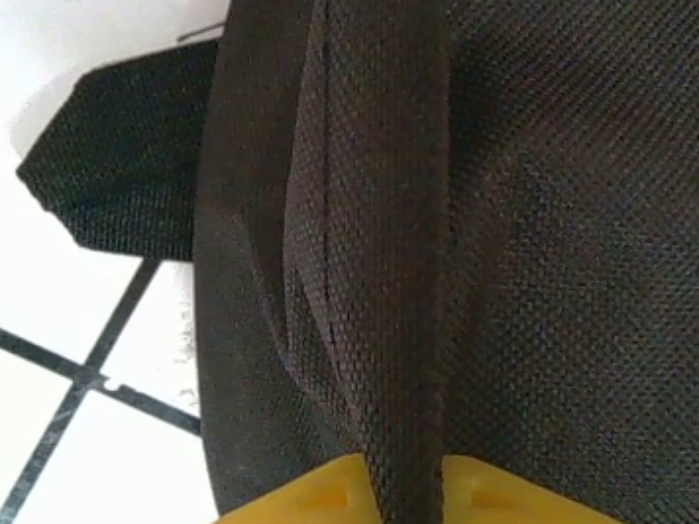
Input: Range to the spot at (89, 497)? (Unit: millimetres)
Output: roughly 177 mm
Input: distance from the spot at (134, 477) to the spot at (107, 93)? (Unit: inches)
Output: roughly 3.3 in
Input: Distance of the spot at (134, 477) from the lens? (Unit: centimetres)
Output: roughly 17.9 cm
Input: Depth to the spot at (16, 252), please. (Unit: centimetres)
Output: roughly 16.7 cm
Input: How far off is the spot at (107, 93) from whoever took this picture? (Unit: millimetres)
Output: roughly 162 mm
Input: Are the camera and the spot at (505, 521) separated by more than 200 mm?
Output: no
